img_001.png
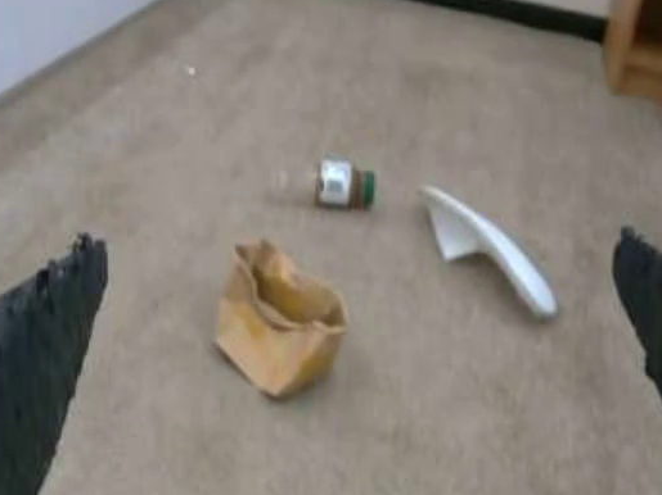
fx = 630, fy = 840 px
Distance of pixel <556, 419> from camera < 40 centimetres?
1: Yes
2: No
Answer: 2
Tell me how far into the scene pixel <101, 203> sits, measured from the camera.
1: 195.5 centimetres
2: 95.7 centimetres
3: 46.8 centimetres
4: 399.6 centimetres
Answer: 2
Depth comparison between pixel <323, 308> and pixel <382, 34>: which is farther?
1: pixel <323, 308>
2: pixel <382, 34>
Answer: 2
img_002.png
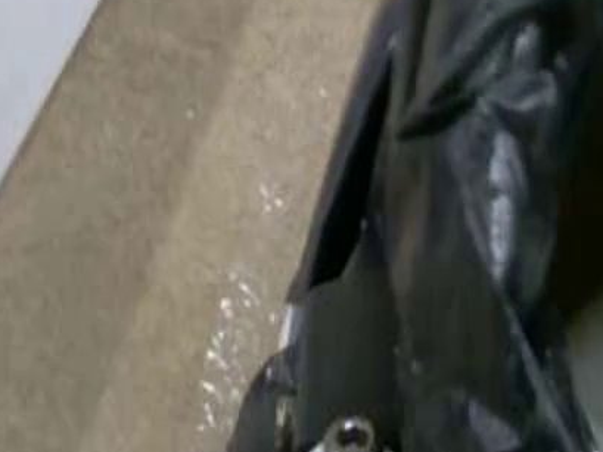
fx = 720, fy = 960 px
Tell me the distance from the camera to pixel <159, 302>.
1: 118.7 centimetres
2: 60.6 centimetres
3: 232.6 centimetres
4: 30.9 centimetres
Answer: 2
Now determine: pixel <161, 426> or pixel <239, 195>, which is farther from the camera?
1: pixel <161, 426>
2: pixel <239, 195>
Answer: 2
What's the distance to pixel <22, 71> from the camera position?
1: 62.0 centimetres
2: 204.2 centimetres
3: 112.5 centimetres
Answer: 1
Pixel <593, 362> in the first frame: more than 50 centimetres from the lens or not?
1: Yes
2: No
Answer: 1
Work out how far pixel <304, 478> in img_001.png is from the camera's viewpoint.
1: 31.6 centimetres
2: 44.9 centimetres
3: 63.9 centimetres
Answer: 3
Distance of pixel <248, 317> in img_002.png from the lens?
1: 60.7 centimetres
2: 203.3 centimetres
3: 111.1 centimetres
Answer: 1
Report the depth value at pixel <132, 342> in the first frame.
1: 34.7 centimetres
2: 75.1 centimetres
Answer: 2
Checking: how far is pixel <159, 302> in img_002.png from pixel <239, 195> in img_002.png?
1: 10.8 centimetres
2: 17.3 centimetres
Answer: 1
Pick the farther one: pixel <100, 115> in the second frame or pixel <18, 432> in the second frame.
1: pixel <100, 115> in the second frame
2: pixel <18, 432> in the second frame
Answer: 1
